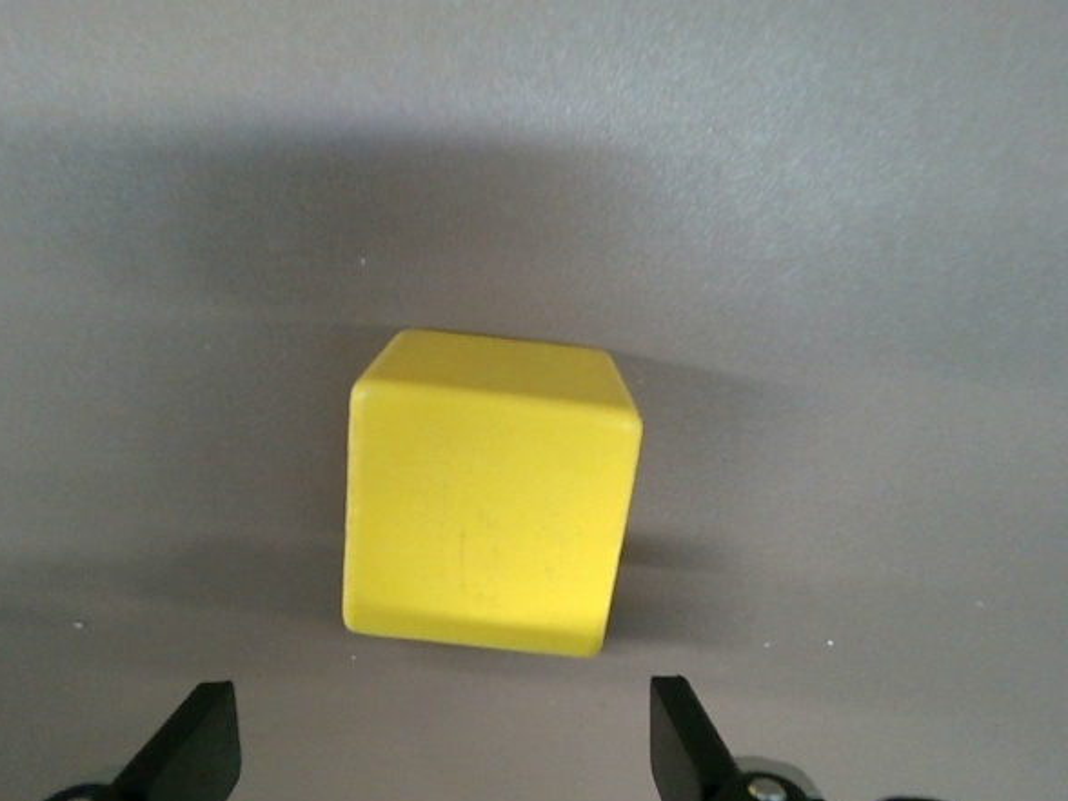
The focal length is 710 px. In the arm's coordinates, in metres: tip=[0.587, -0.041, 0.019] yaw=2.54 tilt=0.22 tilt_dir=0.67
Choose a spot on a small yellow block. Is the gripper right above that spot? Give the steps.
Small yellow block: at (496, 445)
Going straight down, the gripper lands at: (456, 632)
Gap right in the picture ≈ 0.013 m
Gap up in the picture ≈ 0.069 m
Picture right, in the arm's axes = (cos(yaw), sin(yaw)) = (cos(2.54), sin(2.54)) = (-0.824, 0.566)
Picture up, in the arm's axes = (-sin(yaw), cos(yaw)) = (-0.566, -0.824)
Move = gap right * picture right + gap up * picture up = 0.013 * (-0.824, 0.566) + 0.069 * (-0.566, -0.824) = (-0.050, -0.049) m
Goal = tip + move = (0.587, -0.041) + (-0.050, -0.049) = (0.537, -0.090) m
Distance to move = sqrt((-0.050)^2 + (-0.049)^2) = 0.070 m
Lined up (within 0.02 m)? 0.070 >= 0.02, so no
